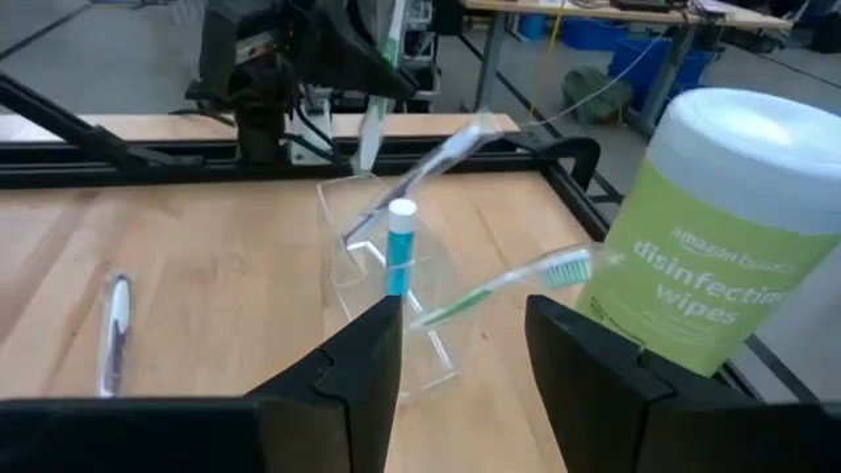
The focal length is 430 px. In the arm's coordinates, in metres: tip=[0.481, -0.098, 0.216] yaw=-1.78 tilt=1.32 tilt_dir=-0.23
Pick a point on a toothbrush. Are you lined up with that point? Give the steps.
Toothbrush: at (561, 267)
Going straight down, the gripper lands: below the image
Offset right in the image: about 0.066 m
Offset up in the image: about 0.093 m
Image right, in the arm's axes = (cos(yaw), sin(yaw)) = (cos(-1.78), sin(-1.78)) = (-0.208, -0.978)
Image up, in the arm's axes = (-sin(yaw), cos(yaw)) = (0.978, -0.208)
Move = offset right * image right + offset up * image up = 0.066 * (-0.208, -0.978) + 0.093 * (0.978, -0.208) = (0.077, -0.084) m
Goal = tip + move = (0.481, -0.098) + (0.077, -0.084) = (0.558, -0.182) m
Distance to move = sqrt(0.077^2 + (-0.084)^2) = 0.114 m
Lined up (within 0.02 m)? 0.114 >= 0.02, so no
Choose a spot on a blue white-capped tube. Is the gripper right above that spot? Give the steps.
Blue white-capped tube: at (401, 205)
Going straight down, the gripper lands: below the image
Offset right in the image: about -0.020 m
Offset up in the image: about 0.209 m
Image right, in the arm's axes = (cos(yaw), sin(yaw)) = (cos(-1.78), sin(-1.78)) = (-0.208, -0.978)
Image up, in the arm's axes = (-sin(yaw), cos(yaw)) = (0.978, -0.208)
Move = offset right * image right + offset up * image up = -0.020 * (-0.208, -0.978) + 0.209 * (0.978, -0.208) = (0.209, -0.024) m
Goal = tip + move = (0.481, -0.098) + (0.209, -0.024) = (0.690, -0.122) m
Distance to move = sqrt(0.209^2 + (-0.024)^2) = 0.210 m
Lined up (within 0.02 m)? 0.210 >= 0.02, so no
